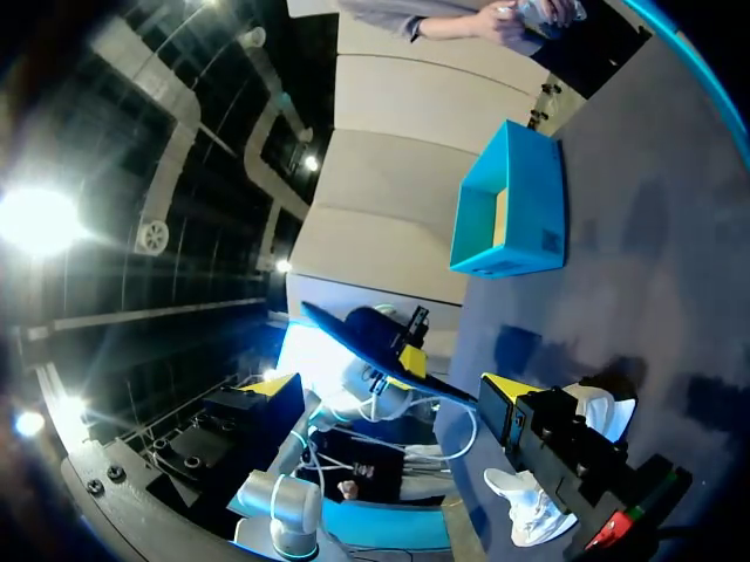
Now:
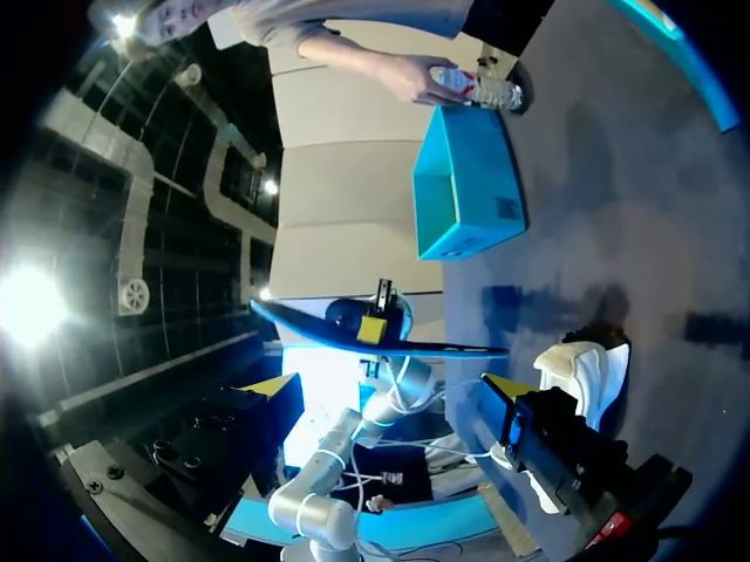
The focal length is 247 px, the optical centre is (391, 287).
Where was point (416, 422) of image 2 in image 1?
[400, 425]
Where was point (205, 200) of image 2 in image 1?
[244, 161]
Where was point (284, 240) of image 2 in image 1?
[315, 218]
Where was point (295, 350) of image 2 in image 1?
[299, 327]
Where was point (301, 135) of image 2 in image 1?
[355, 119]
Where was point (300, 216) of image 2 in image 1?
[336, 198]
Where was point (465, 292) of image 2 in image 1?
[485, 313]
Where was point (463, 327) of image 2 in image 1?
[474, 347]
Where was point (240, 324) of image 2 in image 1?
[250, 288]
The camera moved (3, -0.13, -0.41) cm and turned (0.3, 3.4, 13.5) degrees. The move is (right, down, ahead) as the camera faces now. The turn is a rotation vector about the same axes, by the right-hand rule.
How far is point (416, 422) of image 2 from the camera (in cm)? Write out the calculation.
Match in image 1: (400, 425)
Lens distortion: too large to triangulate
Estimated depth ≈ 202.5 cm
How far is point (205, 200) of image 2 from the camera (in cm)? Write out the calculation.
Match in image 1: (244, 161)
Lens distortion: too large to triangulate
Estimated depth ≈ 345.9 cm
